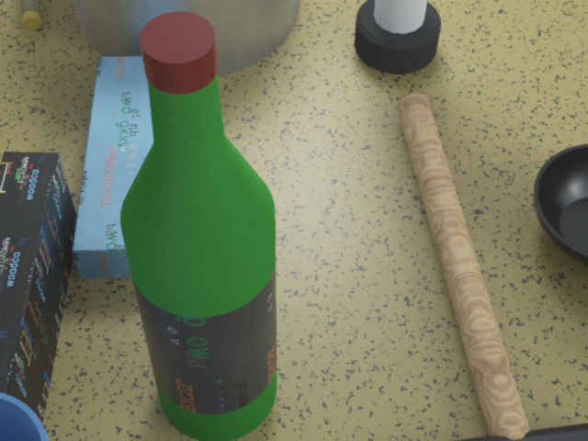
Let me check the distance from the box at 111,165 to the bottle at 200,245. Approximately 26.5 cm.
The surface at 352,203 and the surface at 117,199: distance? ~17.2 cm
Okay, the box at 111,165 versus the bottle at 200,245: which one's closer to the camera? Going with the bottle.
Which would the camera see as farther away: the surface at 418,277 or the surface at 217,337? Probably the surface at 418,277.
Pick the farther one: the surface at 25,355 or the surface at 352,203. The more distant is the surface at 352,203.
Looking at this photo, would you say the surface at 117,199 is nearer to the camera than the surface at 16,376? no
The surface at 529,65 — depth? Close to 80.3 cm.
